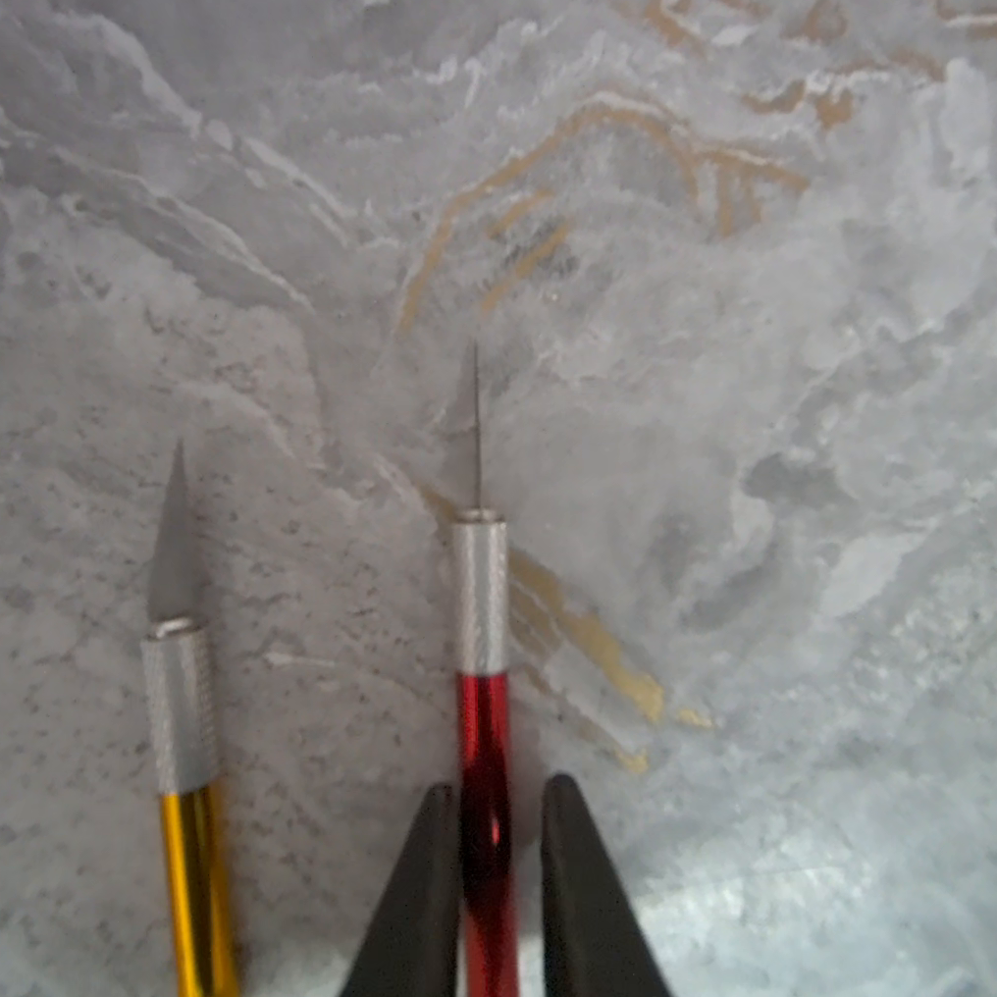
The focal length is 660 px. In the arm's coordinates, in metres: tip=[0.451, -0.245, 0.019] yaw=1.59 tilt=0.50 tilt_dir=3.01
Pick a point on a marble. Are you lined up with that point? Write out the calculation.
Marble: at (915, 176)
Spot straight below the gripper: (503, 806)
Error right in the image ≈ 0.064 m
Error up in the image ≈ 0.087 m
Image right, in the arm's axes = (cos(yaw), sin(yaw)) = (cos(1.59), sin(1.59)) = (-0.019, 1.000)
Image up, in the arm's axes = (-sin(yaw), cos(yaw)) = (-1.000, -0.019)
Move = error right × image right + error up × image up = 0.064 × (-0.019, 1.000) + 0.087 × (-1.000, -0.019) = (-0.088, 0.062) m
New position = tip + move = (0.451, -0.245) + (-0.088, 0.062) = (0.363, -0.183) m
Length of the move = √((-0.088)² + 0.062²) = 0.108 m
Lined up (within 0.02 m)? 0.108 ≥ 0.02, so no
